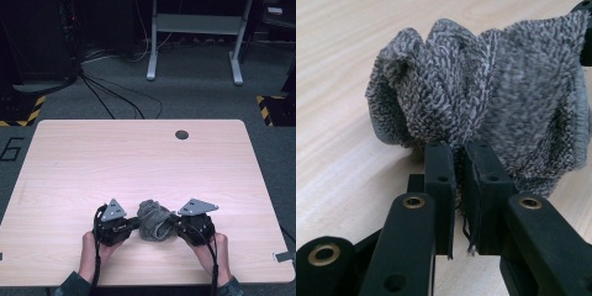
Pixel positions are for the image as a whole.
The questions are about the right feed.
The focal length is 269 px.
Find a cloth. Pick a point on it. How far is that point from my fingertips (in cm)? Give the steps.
Where the fingertips would meet: at (455, 165), depth ≈ 11.4 cm
Cloth: at (480, 93), depth ≈ 11.7 cm
Ahead = object depth - fingertip depth = 11.7 - 11.4 = 0.3 cm
Right of the fingertips ≈ 1.1 cm
Down from the fingertips ≈ -3.2 cm
Distance = sqrt(ahead^2 + right^2 + down^2) = sqrt(0.3^2 + 1.1^2 + (-3.2)^2) = 3.4 cm
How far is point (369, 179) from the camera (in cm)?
15.1
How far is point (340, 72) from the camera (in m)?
0.201
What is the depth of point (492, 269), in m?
0.131
